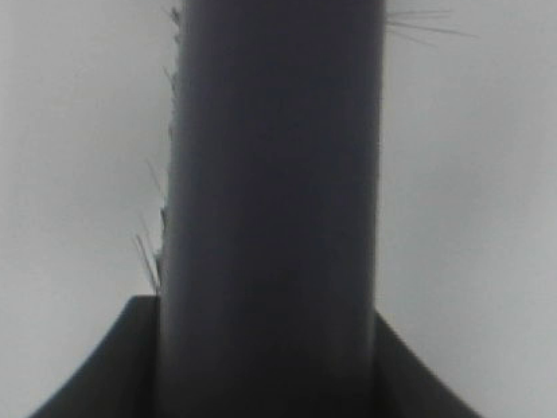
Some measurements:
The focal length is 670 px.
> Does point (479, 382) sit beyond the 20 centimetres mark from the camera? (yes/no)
Yes.
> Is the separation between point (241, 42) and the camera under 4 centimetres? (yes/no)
No.
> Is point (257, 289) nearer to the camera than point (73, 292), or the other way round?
Point (257, 289).
